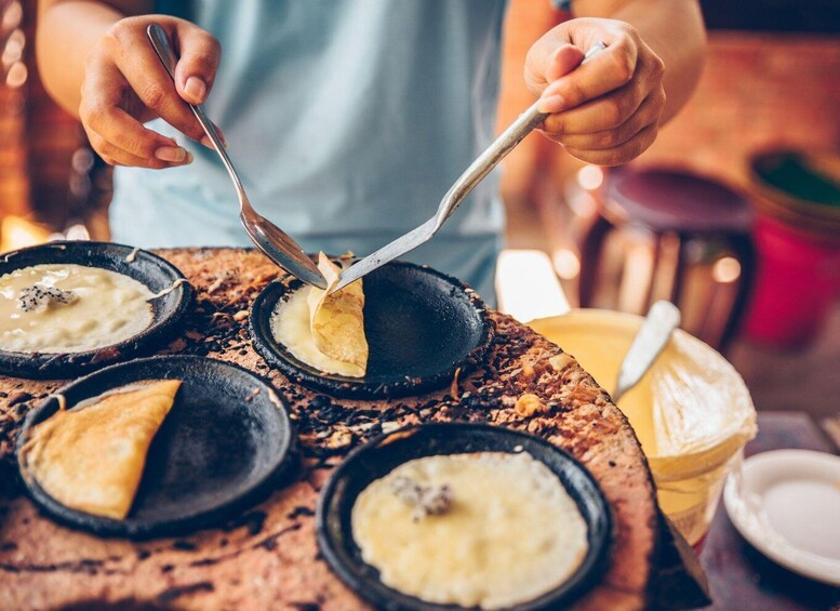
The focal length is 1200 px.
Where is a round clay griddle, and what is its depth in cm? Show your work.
Pixel: (186, 447)
Opposite edges: (28, 488), (290, 421)
Apparent span = √((290 − 28)² + (488 − 421)²) = 270 px
Physical span ≈ 15.0 cm
Depth = focal length × physical span / apparent span = 1200 × 15.0 / 270 = 66.7 cm
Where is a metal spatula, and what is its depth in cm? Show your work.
Pixel: (454, 191)
Opposite edges: (331, 291), (605, 47)
Apparent span = √((605 − 331)² + (291 − 47)²) = 367 px
Physical span ≈ 21.8 cm
Depth = focal length × physical span / apparent span = 1200 × 21.8 / 367 = 71.3 cm
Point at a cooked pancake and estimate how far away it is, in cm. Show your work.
Pixel: (470, 530)
Opposite edges: (354, 523), (585, 534)
Apparent span = √((585 − 354)² + (534 − 523)²) = 231 px
Physical span ≈ 12.0 cm
Depth = focal length × physical span / apparent span = 1200 × 12.0 / 231 = 62.3 cm
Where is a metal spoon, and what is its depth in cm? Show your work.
Pixel: (248, 214)
Opposite edges: (148, 28), (321, 288)
Apparent span = √((321 − 148)² + (288 − 28)²) = 312 px
Physical span ≈ 20.5 cm
Depth = focal length × physical span / apparent span = 1200 × 20.5 / 312 = 78.8 cm
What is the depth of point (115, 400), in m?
0.687
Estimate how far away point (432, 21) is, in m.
0.897
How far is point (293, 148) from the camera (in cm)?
91.8
